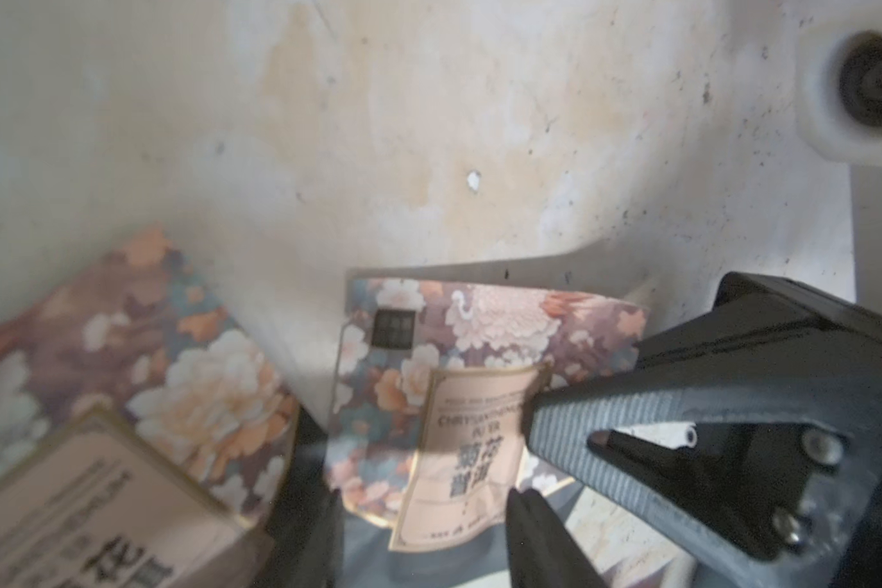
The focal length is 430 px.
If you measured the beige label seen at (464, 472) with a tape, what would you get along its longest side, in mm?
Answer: roughly 50 mm
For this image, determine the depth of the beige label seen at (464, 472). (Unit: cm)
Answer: roughly 11.0 cm
